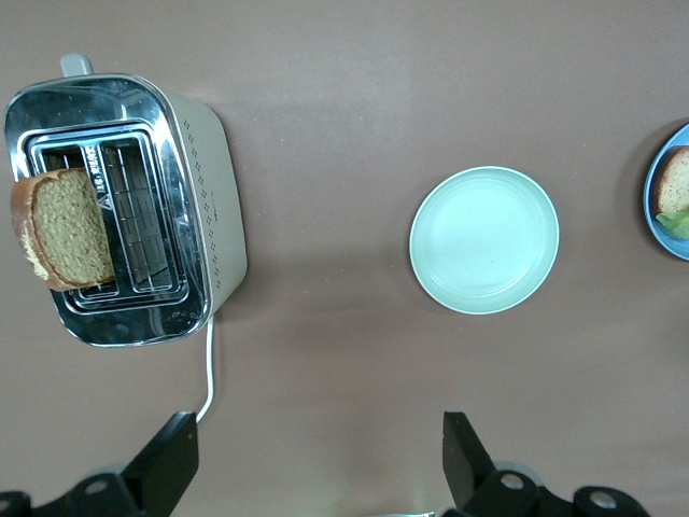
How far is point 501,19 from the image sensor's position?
0.51 meters

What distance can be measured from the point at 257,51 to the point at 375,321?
1.269 feet

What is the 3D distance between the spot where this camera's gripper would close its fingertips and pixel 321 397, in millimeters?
481

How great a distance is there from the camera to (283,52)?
20.28 inches

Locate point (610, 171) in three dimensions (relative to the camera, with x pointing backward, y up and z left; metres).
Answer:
(-0.554, 0.122, -0.352)

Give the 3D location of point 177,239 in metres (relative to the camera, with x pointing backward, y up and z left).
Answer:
(-0.381, 0.021, 0.156)

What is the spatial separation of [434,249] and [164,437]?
47.8 centimetres

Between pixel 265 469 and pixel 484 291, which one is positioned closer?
pixel 484 291

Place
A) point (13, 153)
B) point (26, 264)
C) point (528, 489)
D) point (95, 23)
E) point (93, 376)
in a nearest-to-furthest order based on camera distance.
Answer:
point (528, 489) < point (13, 153) < point (95, 23) < point (26, 264) < point (93, 376)

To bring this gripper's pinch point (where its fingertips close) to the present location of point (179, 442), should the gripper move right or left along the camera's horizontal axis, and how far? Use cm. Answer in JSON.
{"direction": "left", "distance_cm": 4.5}

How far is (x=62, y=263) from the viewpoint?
1.158ft

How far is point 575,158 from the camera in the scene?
1.803 feet

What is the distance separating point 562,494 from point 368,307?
45.3 centimetres

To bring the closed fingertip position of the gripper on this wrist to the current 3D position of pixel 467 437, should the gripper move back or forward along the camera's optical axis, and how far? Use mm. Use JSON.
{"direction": "back", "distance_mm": 37}

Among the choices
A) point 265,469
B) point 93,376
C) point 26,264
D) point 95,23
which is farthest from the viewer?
point 265,469

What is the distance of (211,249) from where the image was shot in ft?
1.35

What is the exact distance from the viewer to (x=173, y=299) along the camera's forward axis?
0.40 meters

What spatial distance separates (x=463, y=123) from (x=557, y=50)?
14.4 centimetres

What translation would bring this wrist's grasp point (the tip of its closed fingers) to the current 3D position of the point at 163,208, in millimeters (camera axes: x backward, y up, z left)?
(-209, 111, 156)

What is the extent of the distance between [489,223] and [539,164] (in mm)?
101

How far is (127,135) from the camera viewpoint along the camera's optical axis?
35.8 centimetres

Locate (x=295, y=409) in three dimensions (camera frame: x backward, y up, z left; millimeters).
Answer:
(-628, -221, 79)

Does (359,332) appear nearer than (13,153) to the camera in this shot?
No

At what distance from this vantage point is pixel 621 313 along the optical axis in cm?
60.1

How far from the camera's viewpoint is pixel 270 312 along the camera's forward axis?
23.32 inches

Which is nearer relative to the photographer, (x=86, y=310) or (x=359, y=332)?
(x=86, y=310)

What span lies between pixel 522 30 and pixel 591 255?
31.2 cm
